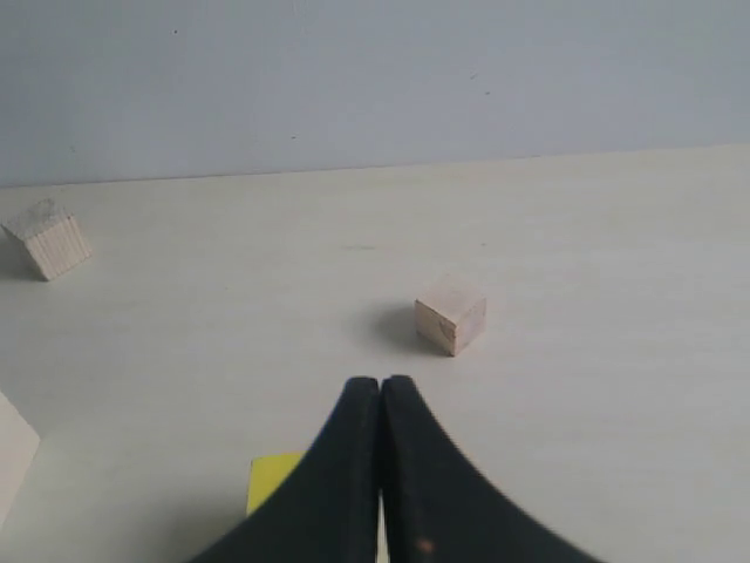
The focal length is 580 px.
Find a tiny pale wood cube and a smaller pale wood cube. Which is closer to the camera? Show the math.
Tiny pale wood cube: at (45, 235), depth ≈ 53.5 cm
Smaller pale wood cube: at (451, 310), depth ≈ 43.1 cm
Depths: 43.1 < 53.5
Closer to the camera: smaller pale wood cube
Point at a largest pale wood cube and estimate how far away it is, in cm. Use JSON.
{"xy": [19, 440], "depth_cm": 40.2}
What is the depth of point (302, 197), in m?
0.62
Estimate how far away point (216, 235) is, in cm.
58.7
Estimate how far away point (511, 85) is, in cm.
58.6
